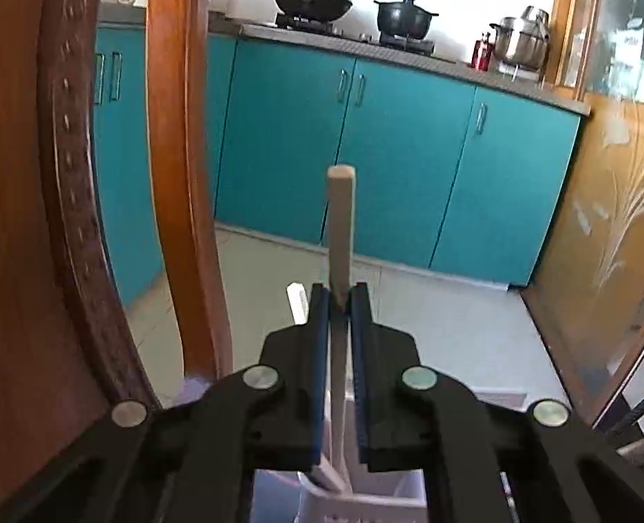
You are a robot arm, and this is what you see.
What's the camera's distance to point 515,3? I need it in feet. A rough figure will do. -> Roughly 5 feet.
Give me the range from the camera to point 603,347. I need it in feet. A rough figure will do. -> Roughly 3 feet.
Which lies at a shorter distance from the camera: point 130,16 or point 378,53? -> Point 130,16.
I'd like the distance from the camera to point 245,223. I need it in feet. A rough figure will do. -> Roughly 5 feet.
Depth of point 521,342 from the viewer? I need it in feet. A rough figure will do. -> Roughly 5 feet.
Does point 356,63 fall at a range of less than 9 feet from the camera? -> Yes.
